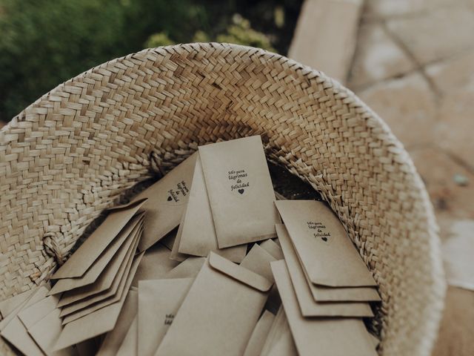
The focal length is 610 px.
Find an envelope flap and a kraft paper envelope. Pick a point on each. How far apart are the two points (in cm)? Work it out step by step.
Envelope flap: at (239, 273), depth: about 59.0 cm
Kraft paper envelope: at (239, 190), depth: about 65.2 cm
Offset across the image: about 7.9 cm
Depth offset = 65.2 - 59.0 = 6.2 cm
Total distance = sqrt(offset across the image^2 + depth offset^2) = sqrt(7.9^2 + 6.2^2) = 10.0 cm
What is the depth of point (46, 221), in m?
0.625
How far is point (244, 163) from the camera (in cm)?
66.0
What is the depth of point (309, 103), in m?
0.610
